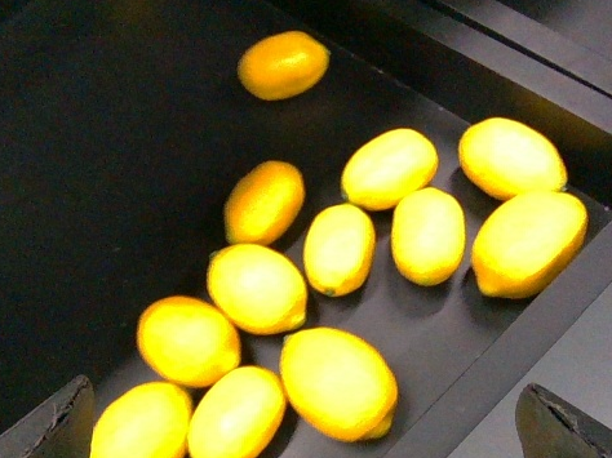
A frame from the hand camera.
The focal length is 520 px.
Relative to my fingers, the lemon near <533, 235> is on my right.
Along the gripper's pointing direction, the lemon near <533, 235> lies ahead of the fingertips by 23.2 centimetres.
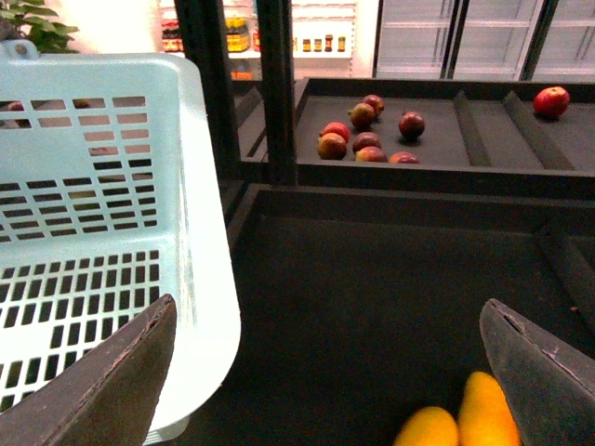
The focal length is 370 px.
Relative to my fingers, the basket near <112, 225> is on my left.
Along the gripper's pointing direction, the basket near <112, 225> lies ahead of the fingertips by 25.4 centimetres.
